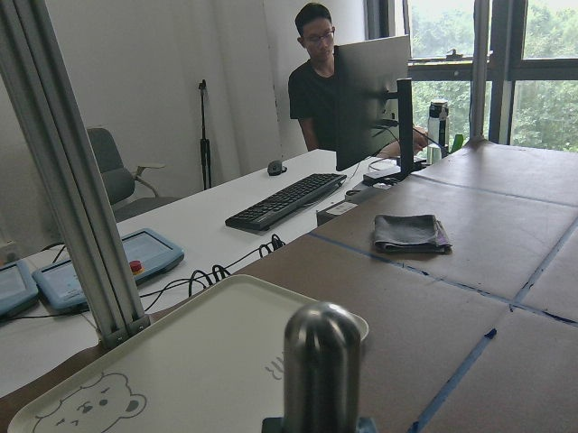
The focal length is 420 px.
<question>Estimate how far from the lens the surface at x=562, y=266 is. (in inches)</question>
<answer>Roughly 25.9in</answer>
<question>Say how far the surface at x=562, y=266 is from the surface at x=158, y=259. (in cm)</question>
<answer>Roughly 80.8cm</answer>
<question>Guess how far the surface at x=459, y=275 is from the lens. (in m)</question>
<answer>Roughly 0.667m</answer>
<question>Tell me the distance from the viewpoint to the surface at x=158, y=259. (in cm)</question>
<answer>Roughly 98.9cm</answer>
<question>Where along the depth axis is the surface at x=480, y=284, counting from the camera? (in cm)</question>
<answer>Roughly 63.9cm</answer>
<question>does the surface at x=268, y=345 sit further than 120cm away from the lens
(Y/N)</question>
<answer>N</answer>
